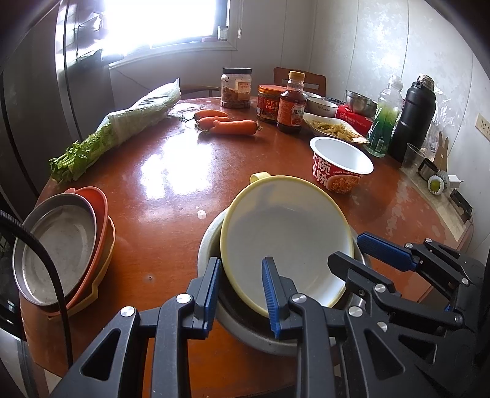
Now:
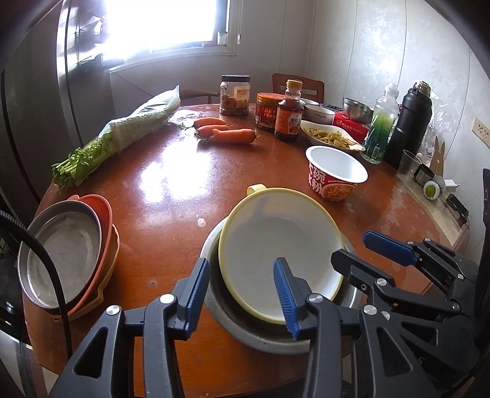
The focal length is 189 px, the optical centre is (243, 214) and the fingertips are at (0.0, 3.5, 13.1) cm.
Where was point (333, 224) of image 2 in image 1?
[341, 215]
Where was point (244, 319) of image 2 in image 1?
[247, 318]
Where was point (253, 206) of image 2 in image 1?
[256, 195]
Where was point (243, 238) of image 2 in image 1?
[245, 229]
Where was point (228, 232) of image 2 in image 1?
[230, 223]
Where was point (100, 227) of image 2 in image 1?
[95, 220]
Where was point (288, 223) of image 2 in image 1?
[293, 214]
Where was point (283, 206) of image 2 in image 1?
[288, 195]
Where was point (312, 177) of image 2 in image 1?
[316, 169]
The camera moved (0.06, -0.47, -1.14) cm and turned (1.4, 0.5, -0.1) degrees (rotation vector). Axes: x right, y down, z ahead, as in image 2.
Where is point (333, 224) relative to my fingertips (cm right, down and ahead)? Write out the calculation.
Match in image 1: (341, 215)
Lens distortion: too large to triangulate
Depth by eye ≈ 16.2 cm
Right of the camera ≈ 8.5 cm
Down from the camera ≈ 1.0 cm
Offset = (right, down, depth) - fingertips = (8.5, 1.0, 16.2) - (0.0, 3.5, 13.1) = (8.5, -2.5, 3.1) cm
Between the fingers? no
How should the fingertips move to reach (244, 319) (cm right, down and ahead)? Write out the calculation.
Match in image 1: (247, 318)
Lens distortion: too large to triangulate
Depth by eye ≈ 12.1 cm
Right of the camera ≈ 0.1 cm
Down from the camera ≈ 7.6 cm
Offset = (right, down, depth) - fingertips = (0.1, 7.6, 12.1) - (0.0, 3.5, 13.1) = (0.1, 4.1, -1.0) cm
Between the fingers? no
